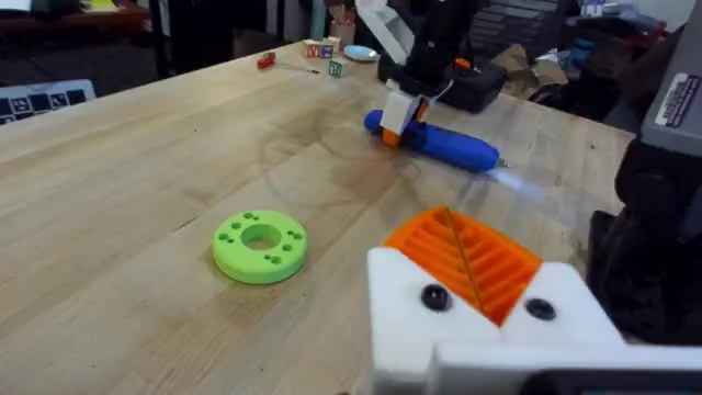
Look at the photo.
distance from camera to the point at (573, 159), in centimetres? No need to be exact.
67
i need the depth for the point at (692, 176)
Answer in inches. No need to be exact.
13
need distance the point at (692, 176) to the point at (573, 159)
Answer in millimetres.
362
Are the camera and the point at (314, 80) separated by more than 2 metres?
no
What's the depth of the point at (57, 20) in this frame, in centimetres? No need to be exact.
119
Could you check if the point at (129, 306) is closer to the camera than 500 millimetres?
yes
